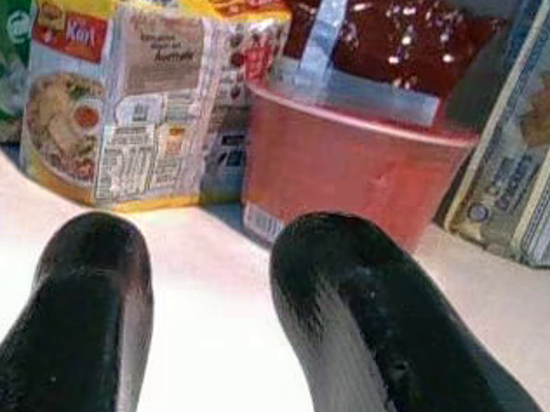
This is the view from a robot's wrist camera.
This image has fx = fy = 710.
**How far apart are pixel (385,172) and pixel (529,332) in real space, point to point? No need to be exact.**
113 mm.

**Please determine how far apart pixel (103,256) and pixel (434,176) are. No need to be exact.**
315 mm.

**How far off is pixel (392,352) from pixel (368,272)? No need to be exact.**
15 mm.

**Please report the distance between the lens and pixel (392,352). No need to be exact.**
72 mm.

**closer one? pixel (103,256) / pixel (434,176)**
Pixel (103,256).

